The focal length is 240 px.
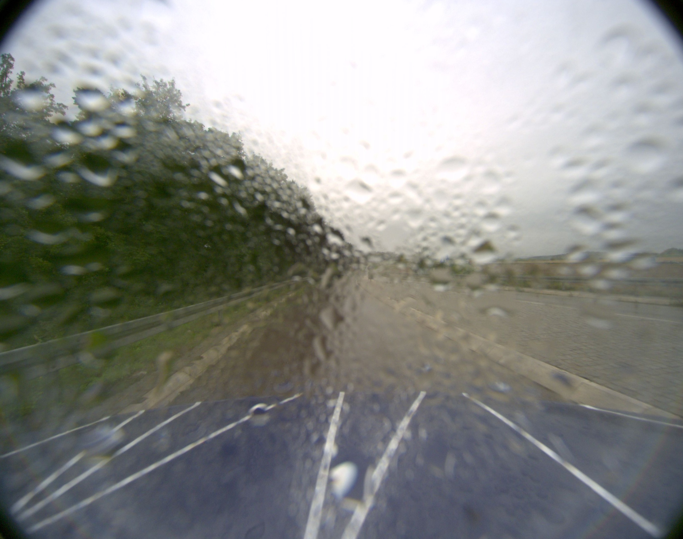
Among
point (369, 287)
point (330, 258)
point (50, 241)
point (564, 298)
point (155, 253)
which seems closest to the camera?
point (50, 241)

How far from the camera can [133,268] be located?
33.0ft

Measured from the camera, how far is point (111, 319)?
7653mm

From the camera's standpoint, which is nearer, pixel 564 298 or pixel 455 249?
pixel 564 298

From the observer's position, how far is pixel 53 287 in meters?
7.12

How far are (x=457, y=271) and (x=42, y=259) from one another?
95.8ft

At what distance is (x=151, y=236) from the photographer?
35.4ft

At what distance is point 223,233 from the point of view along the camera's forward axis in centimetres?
1418

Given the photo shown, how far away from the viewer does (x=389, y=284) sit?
1990cm

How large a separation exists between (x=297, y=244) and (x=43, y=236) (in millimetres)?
24845

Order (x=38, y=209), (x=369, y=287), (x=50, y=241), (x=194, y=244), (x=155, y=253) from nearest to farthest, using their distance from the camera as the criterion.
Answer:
(x=50, y=241)
(x=38, y=209)
(x=155, y=253)
(x=194, y=244)
(x=369, y=287)

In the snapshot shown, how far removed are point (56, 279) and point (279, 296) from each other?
8.45m

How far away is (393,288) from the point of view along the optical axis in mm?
15704

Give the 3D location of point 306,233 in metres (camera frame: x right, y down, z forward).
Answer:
(-4.98, -5.30, 32.84)

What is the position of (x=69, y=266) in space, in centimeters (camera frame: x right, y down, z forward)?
(-772, -16, 678)

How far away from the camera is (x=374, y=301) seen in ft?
37.9

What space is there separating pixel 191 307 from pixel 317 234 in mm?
25378

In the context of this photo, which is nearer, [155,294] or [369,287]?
[155,294]

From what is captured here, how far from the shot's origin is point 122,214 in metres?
10.3

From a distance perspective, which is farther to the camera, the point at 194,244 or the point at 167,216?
the point at 194,244

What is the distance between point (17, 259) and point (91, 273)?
1440 mm

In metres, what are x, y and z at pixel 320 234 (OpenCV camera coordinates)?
(-3.32, -5.69, 35.95)

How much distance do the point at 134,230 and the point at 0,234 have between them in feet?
14.5
